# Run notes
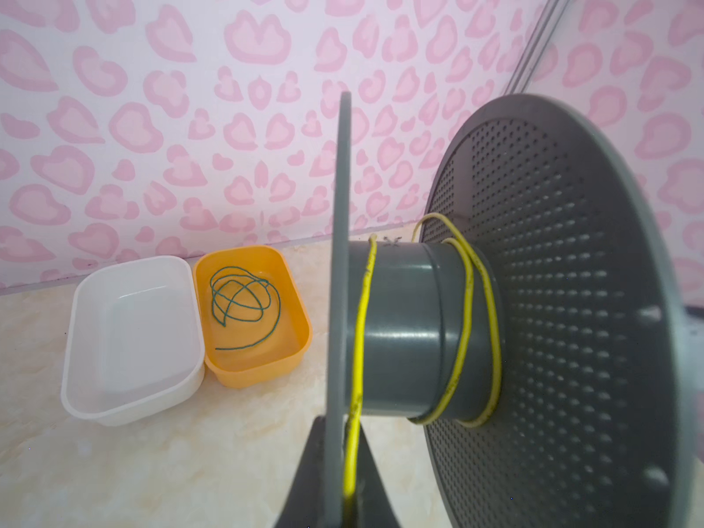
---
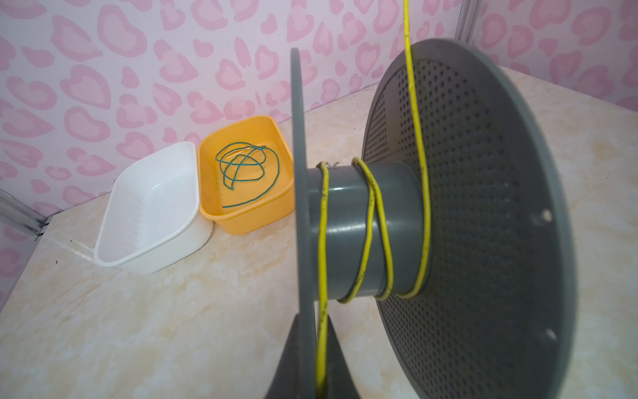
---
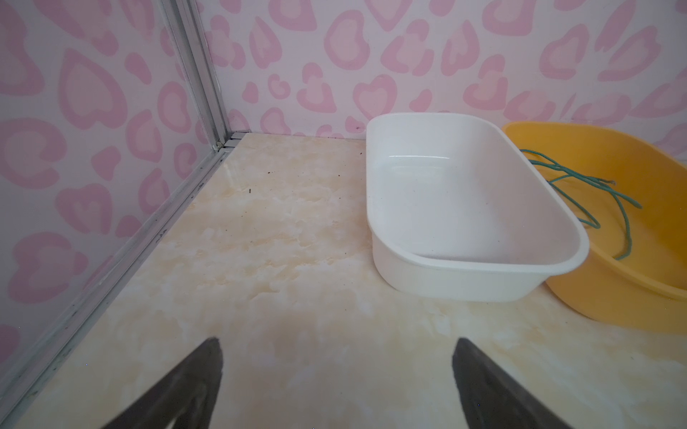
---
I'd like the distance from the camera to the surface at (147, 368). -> 0.179 m from the camera.
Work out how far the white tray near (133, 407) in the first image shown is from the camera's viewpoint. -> It's 0.345 m away.
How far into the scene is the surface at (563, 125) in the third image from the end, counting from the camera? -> 0.089 m from the camera.
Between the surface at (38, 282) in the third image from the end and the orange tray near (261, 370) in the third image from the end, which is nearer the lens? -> The orange tray near (261, 370) in the third image from the end is the nearer one.
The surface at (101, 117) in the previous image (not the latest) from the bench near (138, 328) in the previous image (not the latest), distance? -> Somewhere around 0.416 m.
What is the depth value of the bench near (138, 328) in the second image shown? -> 0.311 m.
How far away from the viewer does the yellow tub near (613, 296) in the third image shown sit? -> About 0.175 m.
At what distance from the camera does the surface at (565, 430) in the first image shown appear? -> 0.084 m, roughly.
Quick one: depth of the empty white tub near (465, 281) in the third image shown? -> The empty white tub near (465, 281) in the third image shown sits about 0.178 m away.
